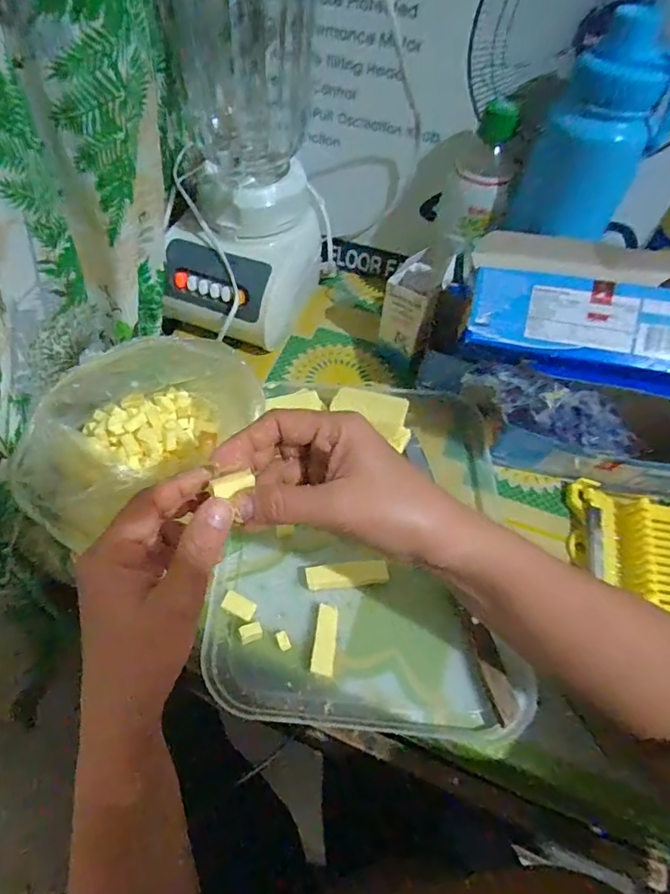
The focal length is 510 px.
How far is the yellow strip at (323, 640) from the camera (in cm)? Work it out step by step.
Opposite edges: (329, 604), (320, 676)
True size ≈ 5.6 cm
Apparent size = √((329 − 320)² + (676 − 604)²) = 73 px
Depth = focal length × true size ÷ apparent size = 510 × 5.6 ÷ 73 = 39.1 cm
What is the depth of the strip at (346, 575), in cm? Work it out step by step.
Opposite edges: (305, 581), (388, 570)
True size ≈ 7.0 cm
Apparent size = √((388 − 305)² + (581 − 570)²) = 84 px
Depth = focal length × true size ÷ apparent size = 510 × 7.0 ÷ 84 = 42.5 cm
